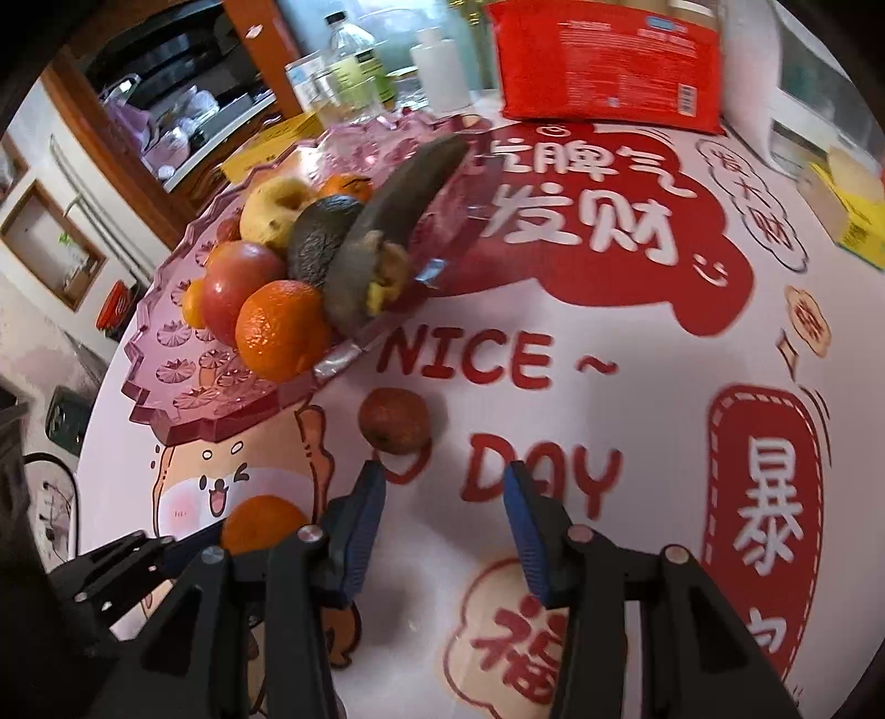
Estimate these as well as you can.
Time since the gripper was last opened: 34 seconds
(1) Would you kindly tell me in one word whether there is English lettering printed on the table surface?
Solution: Yes
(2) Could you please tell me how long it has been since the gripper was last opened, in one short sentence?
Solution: It has been 34 seconds since the gripper was last opened.
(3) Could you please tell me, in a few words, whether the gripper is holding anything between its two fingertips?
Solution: No, nothing is held.
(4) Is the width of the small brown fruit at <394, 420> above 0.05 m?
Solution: No.
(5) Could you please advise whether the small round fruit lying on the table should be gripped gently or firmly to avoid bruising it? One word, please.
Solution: Gently
